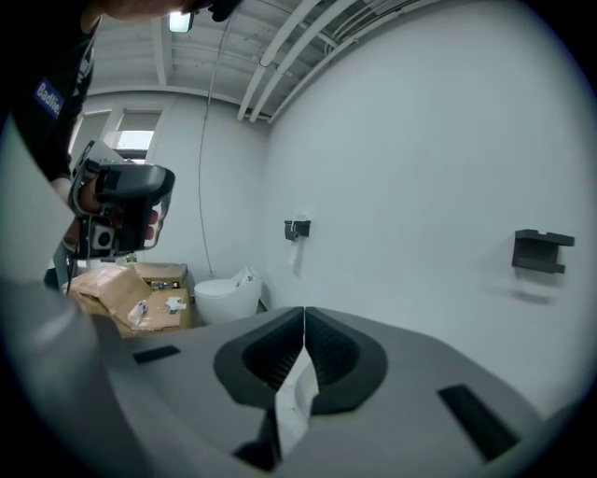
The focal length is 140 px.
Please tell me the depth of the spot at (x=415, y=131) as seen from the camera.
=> Around 37.8 cm
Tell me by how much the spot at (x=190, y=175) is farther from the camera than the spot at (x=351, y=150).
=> Around 70.0 cm
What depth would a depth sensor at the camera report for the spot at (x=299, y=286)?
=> Around 99.2 cm
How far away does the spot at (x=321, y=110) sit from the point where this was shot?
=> Around 84.2 cm
